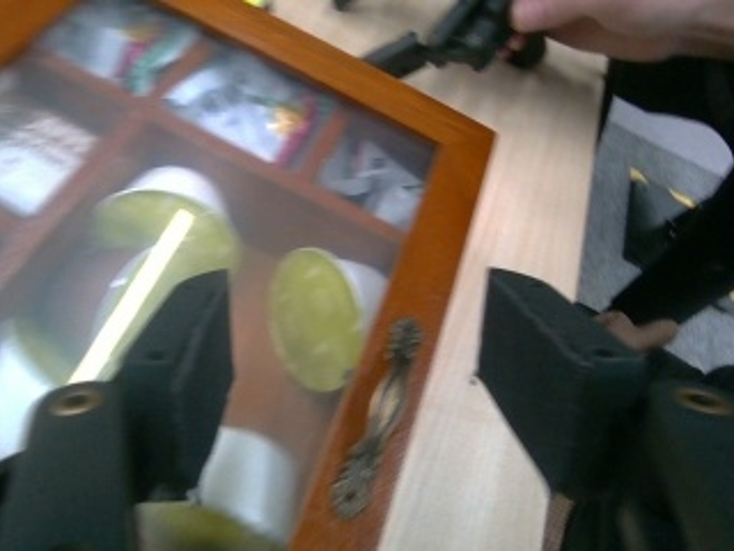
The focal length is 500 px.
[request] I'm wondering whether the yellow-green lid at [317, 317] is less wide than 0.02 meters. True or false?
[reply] false
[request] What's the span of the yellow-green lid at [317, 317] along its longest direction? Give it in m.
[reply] around 0.052 meters
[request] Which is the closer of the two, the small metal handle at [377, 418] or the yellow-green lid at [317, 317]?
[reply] the small metal handle
